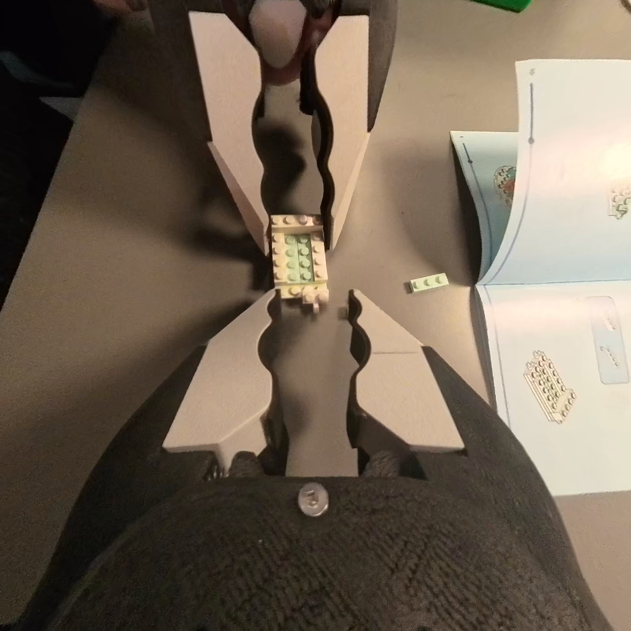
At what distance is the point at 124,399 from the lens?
15.0cm

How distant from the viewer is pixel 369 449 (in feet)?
0.244

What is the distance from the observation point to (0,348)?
0.152 metres

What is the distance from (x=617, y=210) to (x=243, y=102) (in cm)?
20.2

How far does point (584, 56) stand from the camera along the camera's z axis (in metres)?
0.219

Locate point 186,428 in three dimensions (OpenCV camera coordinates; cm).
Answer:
(-3.3, 2.9, 6.7)

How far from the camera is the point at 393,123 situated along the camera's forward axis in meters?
0.197

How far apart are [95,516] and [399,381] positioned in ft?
0.250

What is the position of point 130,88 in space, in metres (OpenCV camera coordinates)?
(-0.133, -0.164, 0.191)

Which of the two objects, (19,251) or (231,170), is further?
(19,251)

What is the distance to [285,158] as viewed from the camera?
187 mm

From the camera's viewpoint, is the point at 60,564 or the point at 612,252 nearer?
the point at 60,564

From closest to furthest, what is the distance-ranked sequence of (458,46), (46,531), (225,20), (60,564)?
(60,564) < (225,20) < (46,531) < (458,46)

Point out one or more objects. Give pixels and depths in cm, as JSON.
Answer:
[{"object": "assembly", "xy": [298, 259], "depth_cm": 16.3}]

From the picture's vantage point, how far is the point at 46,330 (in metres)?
0.155

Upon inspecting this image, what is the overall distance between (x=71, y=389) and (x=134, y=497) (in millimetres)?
139

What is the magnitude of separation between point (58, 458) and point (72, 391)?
35 millimetres

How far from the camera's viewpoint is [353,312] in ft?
0.419
